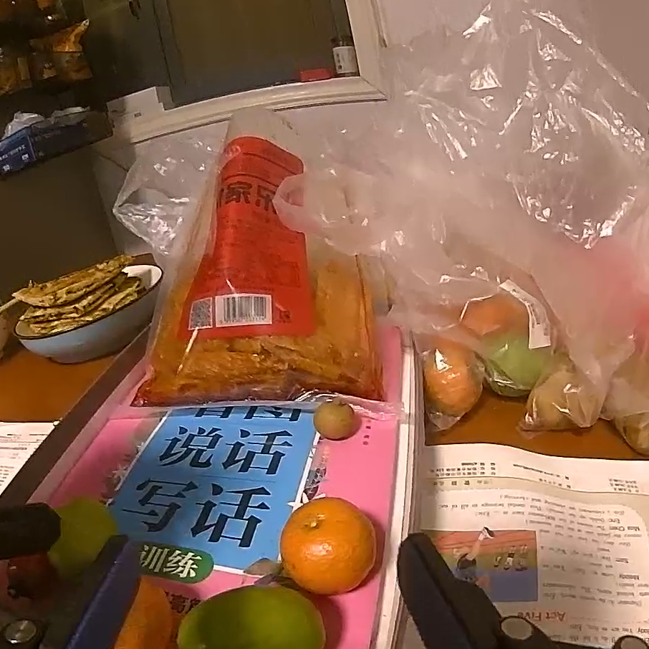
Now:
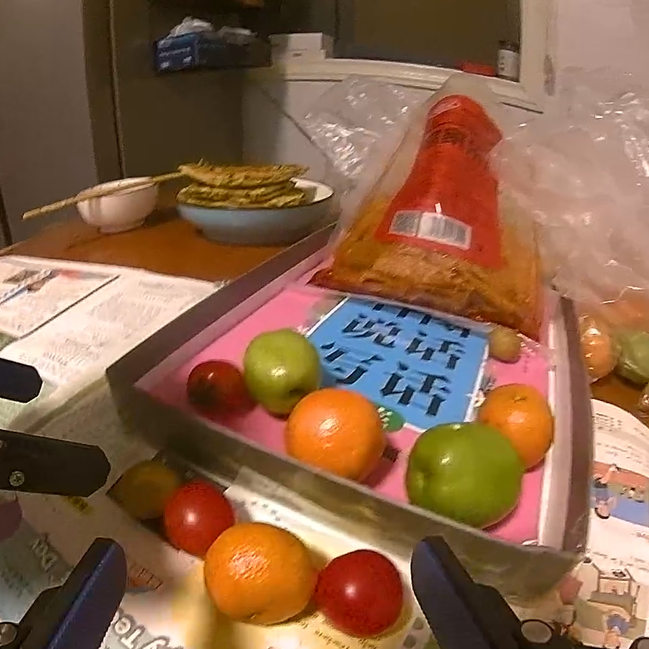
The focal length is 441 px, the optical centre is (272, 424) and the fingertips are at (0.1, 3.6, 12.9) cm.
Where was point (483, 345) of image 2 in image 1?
[312, 427]
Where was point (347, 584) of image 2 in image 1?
out of view
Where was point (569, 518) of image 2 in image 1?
out of view
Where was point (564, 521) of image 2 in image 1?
out of view
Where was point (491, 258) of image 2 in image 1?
[301, 322]
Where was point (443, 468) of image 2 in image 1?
out of view
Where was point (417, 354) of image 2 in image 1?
[236, 465]
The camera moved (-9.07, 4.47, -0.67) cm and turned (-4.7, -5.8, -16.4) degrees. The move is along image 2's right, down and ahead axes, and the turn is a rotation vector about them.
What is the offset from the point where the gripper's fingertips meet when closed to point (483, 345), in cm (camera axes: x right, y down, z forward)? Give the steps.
Match in image 1: (312, 427)
Lens distortion: too large to triangulate
Estimated depth ≈ 28.0 cm
Right of the camera ≈ 14.8 cm
Down from the camera ≈ -5.5 cm
From the fingertips = (right, down, depth) − fingertips = (14.8, -5.5, 28.0) − (0.1, 3.6, 12.9) = (14.7, -9.1, 15.1) cm
Between the fingers? no
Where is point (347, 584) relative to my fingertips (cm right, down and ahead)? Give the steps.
Match in image 1: out of view, so can't triangulate
Estimated depth ≈ 13.9 cm
Right of the camera ≈ 2.5 cm
Down from the camera ≈ 5.3 cm
From the fingertips = (right, down, depth) − fingertips = (2.5, 5.3, 13.9) − (0.1, 3.6, 12.9) = (2.4, 1.7, 1.0) cm
Between the fingers? no
